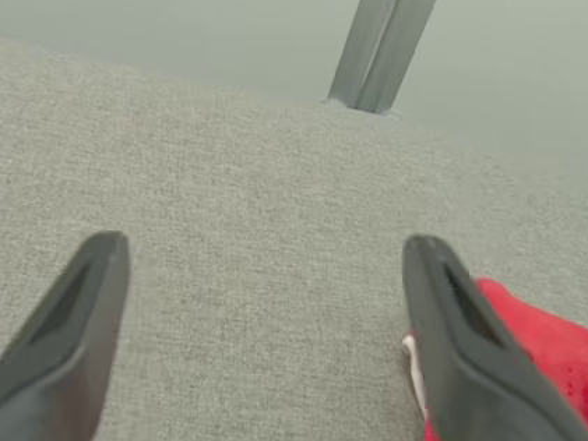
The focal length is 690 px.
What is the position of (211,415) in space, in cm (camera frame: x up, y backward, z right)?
(-6.3, -21.7, -2.6)

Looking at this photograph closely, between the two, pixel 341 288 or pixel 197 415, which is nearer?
pixel 197 415

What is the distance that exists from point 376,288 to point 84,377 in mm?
219

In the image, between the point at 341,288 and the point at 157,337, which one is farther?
the point at 341,288

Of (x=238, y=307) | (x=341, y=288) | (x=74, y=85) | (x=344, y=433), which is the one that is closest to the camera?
(x=344, y=433)

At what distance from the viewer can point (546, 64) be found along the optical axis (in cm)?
76.2

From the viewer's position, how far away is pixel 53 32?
0.692 metres

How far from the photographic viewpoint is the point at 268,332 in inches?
9.90

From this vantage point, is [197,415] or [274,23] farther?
[274,23]

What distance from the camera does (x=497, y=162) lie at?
43.6 centimetres

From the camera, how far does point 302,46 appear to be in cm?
72.7

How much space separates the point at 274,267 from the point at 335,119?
0.180 metres

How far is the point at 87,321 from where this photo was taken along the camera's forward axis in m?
0.082

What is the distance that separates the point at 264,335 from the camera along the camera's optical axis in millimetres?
250

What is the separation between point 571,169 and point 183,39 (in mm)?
422

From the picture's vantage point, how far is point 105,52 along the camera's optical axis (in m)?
0.710

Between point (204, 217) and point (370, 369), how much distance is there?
0.322 ft

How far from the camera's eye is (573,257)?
0.353 meters

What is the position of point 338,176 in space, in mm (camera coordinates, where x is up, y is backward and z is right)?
(23, -358, 24)

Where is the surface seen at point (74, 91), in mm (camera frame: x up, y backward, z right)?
(71, -364, -119)

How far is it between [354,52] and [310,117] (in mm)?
341

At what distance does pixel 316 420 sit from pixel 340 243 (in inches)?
3.92

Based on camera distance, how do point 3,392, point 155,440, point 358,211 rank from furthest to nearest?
point 358,211, point 155,440, point 3,392
